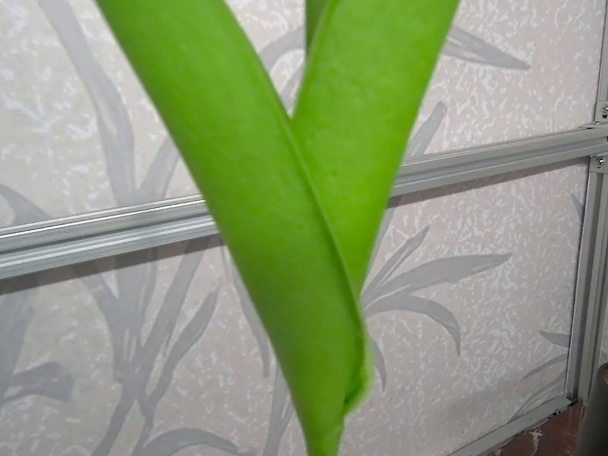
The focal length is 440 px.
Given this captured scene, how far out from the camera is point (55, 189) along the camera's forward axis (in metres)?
0.359

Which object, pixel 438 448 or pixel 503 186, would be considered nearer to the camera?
pixel 503 186

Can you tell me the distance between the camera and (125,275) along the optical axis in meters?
0.392

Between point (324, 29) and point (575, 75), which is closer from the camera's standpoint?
point (324, 29)

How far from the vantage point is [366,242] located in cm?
7.4

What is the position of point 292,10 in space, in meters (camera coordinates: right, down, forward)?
(-0.008, -0.182, 0.406)

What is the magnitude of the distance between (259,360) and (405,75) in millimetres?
431

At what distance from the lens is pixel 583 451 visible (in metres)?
0.394

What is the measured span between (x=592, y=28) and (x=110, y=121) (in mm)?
583

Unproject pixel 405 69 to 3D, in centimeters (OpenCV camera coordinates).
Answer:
(1.5, -2.2, 6.6)

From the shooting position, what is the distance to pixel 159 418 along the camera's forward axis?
1.411ft

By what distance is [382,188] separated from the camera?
0.237 feet

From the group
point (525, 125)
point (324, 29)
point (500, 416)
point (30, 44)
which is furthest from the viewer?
point (500, 416)

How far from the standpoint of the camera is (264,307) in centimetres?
7.1

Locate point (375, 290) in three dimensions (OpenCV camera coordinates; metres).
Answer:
(0.086, 0.069, 0.508)

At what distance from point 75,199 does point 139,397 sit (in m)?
0.182

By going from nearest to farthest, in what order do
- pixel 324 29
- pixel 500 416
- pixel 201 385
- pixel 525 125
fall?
1. pixel 324 29
2. pixel 201 385
3. pixel 525 125
4. pixel 500 416

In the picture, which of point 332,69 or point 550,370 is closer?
point 332,69

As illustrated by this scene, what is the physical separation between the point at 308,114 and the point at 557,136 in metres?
0.564

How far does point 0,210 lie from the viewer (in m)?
0.347

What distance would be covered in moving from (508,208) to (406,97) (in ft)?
1.846

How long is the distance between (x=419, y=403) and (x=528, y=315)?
0.213 meters

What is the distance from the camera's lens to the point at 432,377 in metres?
0.574
